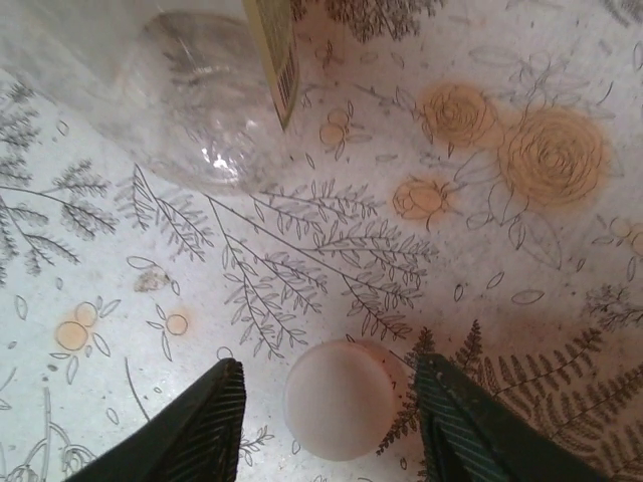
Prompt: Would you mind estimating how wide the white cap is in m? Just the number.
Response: 0.042

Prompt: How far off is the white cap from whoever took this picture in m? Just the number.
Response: 0.143

